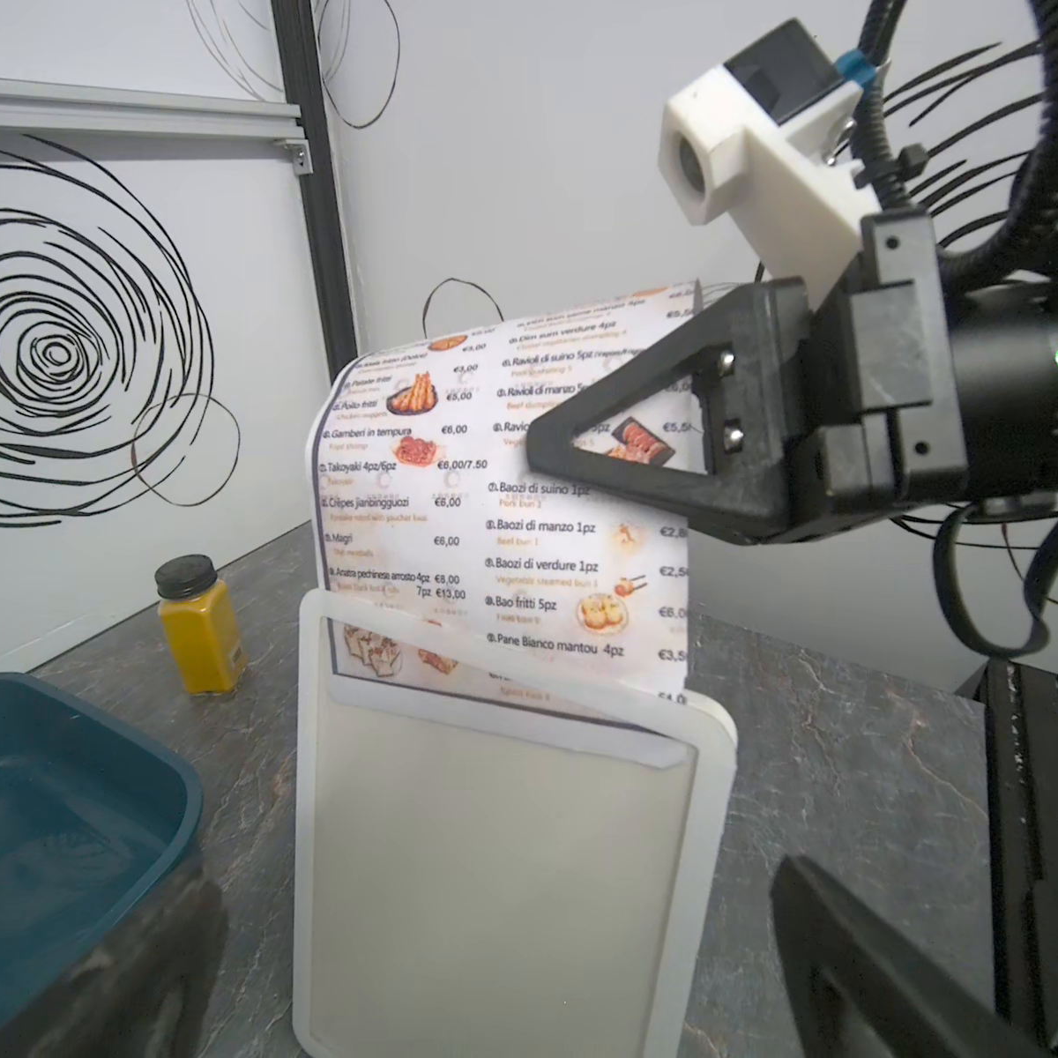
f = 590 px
When the yellow bottle is moved over to the curled menu, does it end up farther from the camera or closer to it?
closer

To bring the curled menu to the yellow bottle, should the robot move it toward the left or the right side of the image?
left

